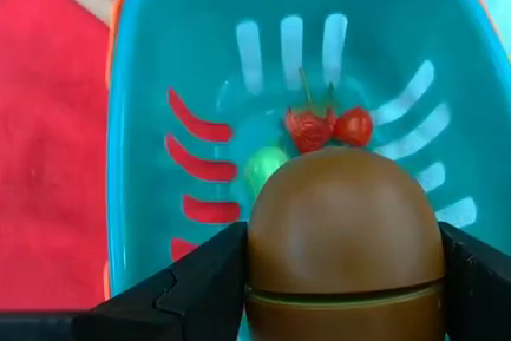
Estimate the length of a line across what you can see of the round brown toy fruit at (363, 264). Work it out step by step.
Real size ≈ 4.5 cm
Endpoints: (248, 264), (444, 264)
Size in the image = 444 - 248 = 196 px
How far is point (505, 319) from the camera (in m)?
0.07
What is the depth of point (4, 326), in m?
0.03
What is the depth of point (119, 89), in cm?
14.2
